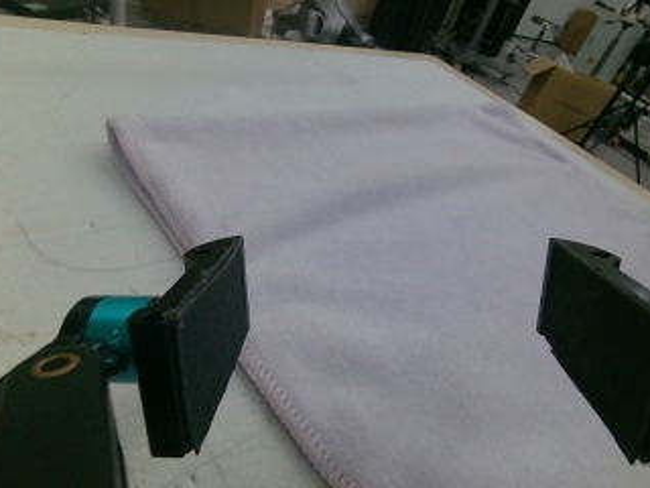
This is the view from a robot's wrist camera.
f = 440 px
From where the picture was taken, the towel at 378,204 is about 0.26 m away.
From where the picture was taken, pixel 561,96 is about 2.45 m away.
From where the picture was taken, pixel 5,151 is about 0.20 m away.
From where the picture was taken, pixel 313,234 is about 0.22 m away.
